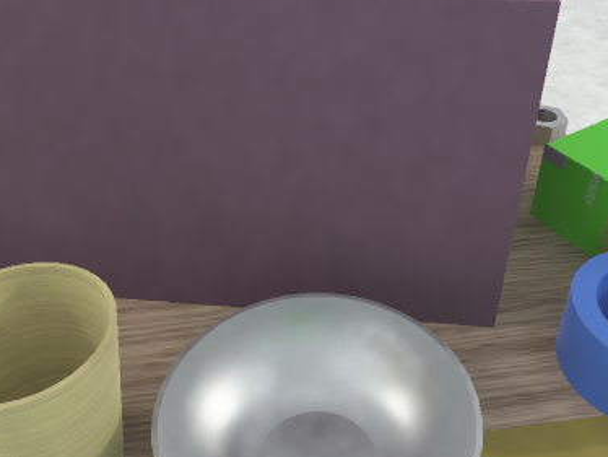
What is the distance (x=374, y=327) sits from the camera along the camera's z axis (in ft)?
1.385

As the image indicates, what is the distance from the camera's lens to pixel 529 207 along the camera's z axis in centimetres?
57.0

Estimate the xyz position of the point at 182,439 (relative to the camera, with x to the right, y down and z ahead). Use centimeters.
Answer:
(-6.2, 10.9, 37.7)

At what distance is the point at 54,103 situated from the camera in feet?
1.324

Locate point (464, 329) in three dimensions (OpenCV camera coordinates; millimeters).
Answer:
(104, 66, 469)

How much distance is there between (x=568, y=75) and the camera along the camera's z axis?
241.4 cm

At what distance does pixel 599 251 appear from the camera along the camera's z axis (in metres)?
0.513

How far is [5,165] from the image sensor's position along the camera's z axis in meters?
0.436

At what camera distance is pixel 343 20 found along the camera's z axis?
35.1 centimetres

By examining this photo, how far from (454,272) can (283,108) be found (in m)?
0.151

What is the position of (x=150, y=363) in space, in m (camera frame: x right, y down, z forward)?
(-0.095, 0.083, 0.451)

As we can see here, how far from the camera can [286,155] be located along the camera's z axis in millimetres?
406

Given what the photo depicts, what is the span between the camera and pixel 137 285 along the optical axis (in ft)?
1.596

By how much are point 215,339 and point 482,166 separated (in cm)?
17.7
